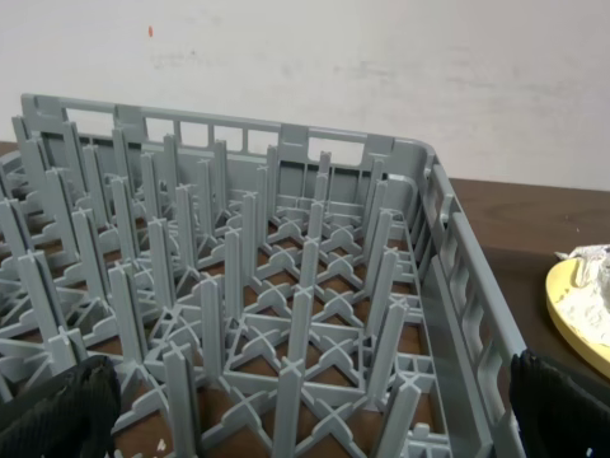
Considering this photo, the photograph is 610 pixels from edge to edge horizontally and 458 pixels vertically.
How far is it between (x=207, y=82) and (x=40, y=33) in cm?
21.7

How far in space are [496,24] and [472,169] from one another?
0.20 metres

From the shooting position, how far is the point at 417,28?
52.0cm

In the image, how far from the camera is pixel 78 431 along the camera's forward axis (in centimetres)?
8.4

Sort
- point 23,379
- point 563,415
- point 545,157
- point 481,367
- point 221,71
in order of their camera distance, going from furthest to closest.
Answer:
point 545,157, point 221,71, point 23,379, point 481,367, point 563,415

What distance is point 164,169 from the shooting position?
1.480ft

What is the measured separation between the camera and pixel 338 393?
0.880ft

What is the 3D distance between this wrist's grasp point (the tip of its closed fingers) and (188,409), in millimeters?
135

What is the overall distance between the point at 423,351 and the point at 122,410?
21.4 centimetres

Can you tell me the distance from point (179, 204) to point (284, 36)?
0.30 metres

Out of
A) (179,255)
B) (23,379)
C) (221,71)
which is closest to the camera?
(23,379)

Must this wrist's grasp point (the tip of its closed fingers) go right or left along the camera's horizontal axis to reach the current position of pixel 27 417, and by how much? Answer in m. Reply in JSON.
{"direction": "left", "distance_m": 0.047}

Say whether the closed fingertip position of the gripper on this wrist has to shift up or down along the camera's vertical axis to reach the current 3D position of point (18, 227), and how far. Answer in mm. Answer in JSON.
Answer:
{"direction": "up", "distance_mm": 35}

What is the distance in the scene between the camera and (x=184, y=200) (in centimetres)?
34.2

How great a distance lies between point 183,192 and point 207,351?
138 mm

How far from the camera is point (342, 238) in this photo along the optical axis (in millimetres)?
417

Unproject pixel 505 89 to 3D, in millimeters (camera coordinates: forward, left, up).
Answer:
(558, -273, 190)

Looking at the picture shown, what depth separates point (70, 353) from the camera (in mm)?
193

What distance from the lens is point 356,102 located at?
1.865 feet

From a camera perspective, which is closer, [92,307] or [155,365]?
[155,365]

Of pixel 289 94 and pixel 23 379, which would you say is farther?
pixel 289 94

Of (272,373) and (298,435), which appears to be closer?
(298,435)

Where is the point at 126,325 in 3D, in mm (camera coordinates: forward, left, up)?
(261, 113, -61)

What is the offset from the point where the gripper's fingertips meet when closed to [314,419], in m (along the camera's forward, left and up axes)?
(0.163, -0.006, -0.085)

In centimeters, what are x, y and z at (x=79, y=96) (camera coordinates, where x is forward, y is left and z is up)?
(56.8, 31.1, 18.3)

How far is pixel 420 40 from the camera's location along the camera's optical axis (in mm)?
527

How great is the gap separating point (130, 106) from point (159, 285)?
0.792 feet
